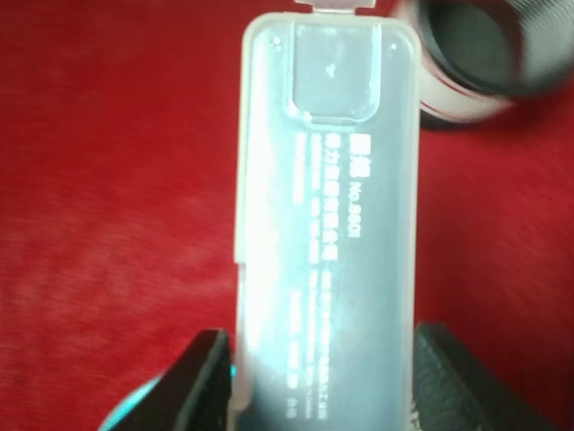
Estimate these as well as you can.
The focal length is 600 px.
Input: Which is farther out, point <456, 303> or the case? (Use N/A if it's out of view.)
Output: Point <456, 303>
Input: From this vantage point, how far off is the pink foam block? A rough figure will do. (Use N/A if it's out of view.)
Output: N/A
